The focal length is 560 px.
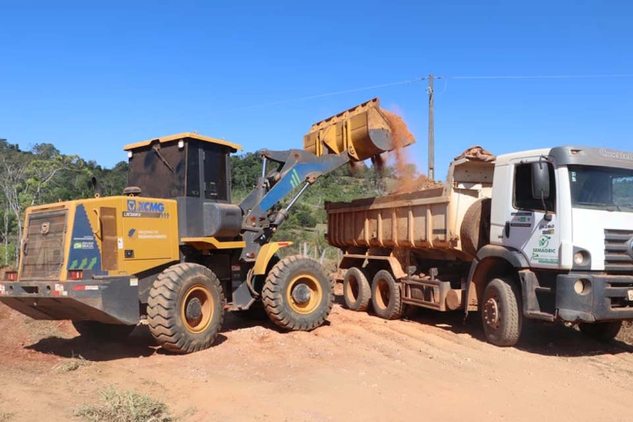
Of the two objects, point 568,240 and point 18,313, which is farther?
point 18,313

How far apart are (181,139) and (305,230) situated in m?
22.1

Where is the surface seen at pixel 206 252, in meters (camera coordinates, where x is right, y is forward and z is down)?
(-1.80, 9.13, 0.68)

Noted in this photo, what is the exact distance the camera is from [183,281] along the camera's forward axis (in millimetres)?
7828

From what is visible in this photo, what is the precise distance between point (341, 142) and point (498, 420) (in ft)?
22.4

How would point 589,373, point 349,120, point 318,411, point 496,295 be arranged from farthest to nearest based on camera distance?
point 349,120 > point 496,295 > point 589,373 > point 318,411

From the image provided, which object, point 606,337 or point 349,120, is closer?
point 606,337

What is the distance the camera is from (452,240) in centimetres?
909

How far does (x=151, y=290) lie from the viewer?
770 cm

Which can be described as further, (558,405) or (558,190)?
(558,190)

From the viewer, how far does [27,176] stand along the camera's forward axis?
18734 mm

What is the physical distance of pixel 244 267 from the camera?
9.67 metres

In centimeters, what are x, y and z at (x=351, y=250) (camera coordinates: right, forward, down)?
(80, 1291, 91)

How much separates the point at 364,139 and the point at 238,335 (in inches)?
165

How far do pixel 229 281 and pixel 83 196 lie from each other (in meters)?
14.5

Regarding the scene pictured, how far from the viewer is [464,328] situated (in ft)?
32.4

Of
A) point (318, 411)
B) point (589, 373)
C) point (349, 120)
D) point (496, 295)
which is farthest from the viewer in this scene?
point (349, 120)

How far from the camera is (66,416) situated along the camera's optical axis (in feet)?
16.3

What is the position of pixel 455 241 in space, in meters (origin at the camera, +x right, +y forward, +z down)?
(2.28, 9.10, 0.49)

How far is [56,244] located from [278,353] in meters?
3.41

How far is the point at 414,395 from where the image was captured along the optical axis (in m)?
5.74

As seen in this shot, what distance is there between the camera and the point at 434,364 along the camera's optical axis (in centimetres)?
719

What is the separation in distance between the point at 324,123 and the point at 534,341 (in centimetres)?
573
